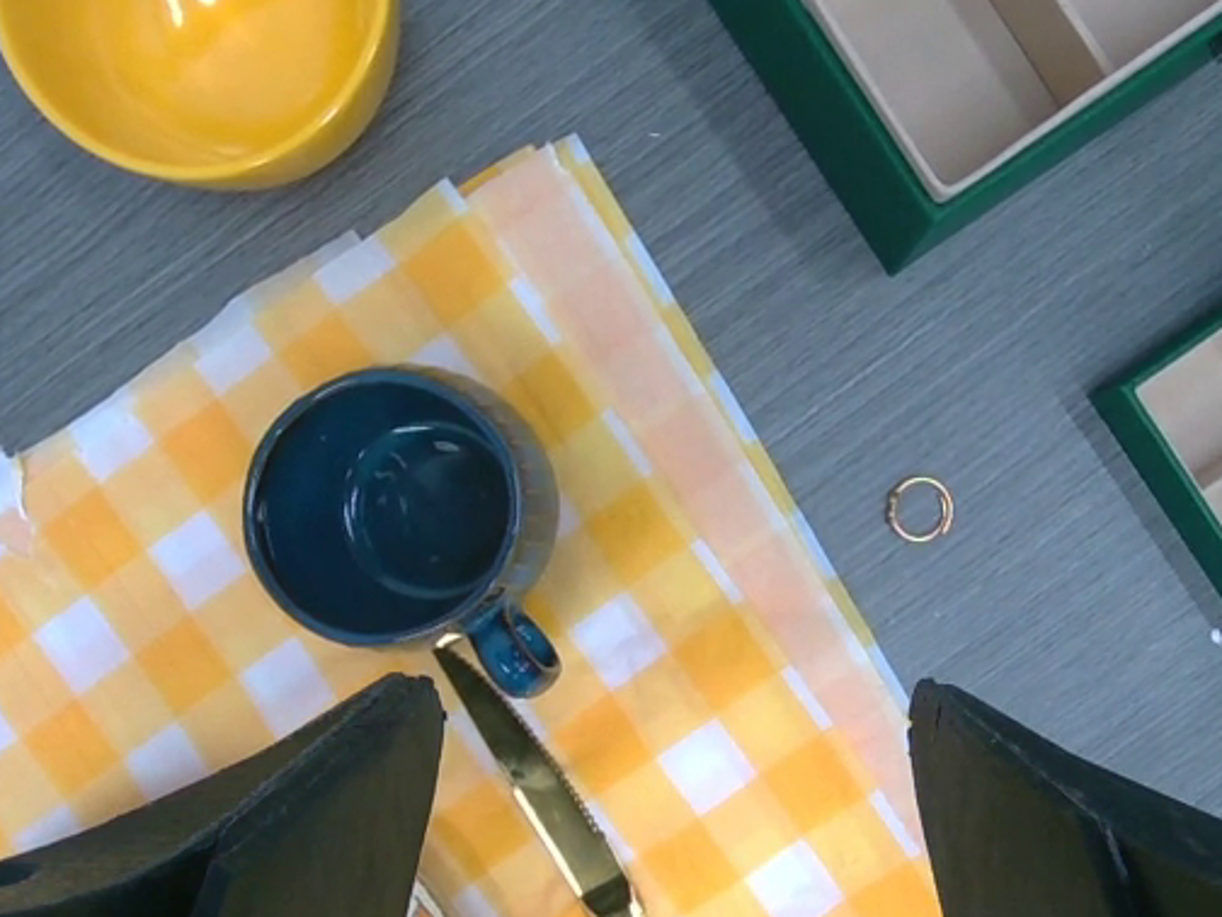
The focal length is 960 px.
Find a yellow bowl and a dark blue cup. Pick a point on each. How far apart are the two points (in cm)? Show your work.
Yellow bowl: at (231, 90), depth ~ 29.7 cm
Dark blue cup: at (403, 491), depth ~ 31.5 cm
Difference in the image plane ~ 13.4 cm
Depth difference = 31.5 - 29.7 = 1.8 cm
Distance = sqrt(difference in the image plane**2 + depth difference**2) = sqrt(13.4**2 + 1.8**2) = 13.5 cm
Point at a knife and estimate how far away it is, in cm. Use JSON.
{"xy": [549, 799], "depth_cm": 32.1}
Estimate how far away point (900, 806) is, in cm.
32.0
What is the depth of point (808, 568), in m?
0.317
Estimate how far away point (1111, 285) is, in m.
0.315
